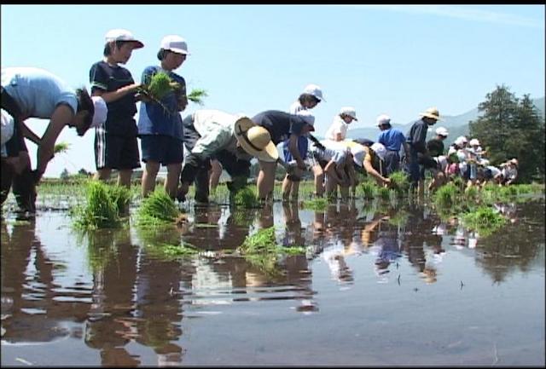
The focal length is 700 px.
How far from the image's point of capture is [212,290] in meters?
3.12

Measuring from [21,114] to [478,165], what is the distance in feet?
62.1

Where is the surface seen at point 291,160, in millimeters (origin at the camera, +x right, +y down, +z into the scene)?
(279, -363, 10633)

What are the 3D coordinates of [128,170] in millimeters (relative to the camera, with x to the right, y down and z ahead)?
(-1393, -140, 6742)

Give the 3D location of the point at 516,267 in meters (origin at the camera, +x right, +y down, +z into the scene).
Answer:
(1.27, 0.43, 3.65)

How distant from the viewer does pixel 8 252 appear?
3.91m

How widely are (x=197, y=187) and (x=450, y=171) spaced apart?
942cm

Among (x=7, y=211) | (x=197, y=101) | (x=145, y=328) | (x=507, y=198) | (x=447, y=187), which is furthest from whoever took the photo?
(x=507, y=198)

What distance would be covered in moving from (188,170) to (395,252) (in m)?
4.19

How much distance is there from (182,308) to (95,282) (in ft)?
2.11

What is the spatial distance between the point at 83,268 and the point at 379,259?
173 cm

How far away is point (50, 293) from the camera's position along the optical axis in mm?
2926

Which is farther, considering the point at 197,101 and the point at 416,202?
the point at 416,202

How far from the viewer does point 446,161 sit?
16219 mm

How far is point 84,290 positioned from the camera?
9.92ft

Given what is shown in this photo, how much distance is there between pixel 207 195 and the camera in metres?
9.20

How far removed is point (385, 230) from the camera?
6.16 metres

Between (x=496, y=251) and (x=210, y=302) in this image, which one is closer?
(x=210, y=302)

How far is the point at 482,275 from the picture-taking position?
3.51m

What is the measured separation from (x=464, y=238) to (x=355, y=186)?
28.0ft

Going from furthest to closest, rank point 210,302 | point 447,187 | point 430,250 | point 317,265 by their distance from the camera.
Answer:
1. point 447,187
2. point 430,250
3. point 317,265
4. point 210,302

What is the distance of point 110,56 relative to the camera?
647 centimetres

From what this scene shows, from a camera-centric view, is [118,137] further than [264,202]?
No
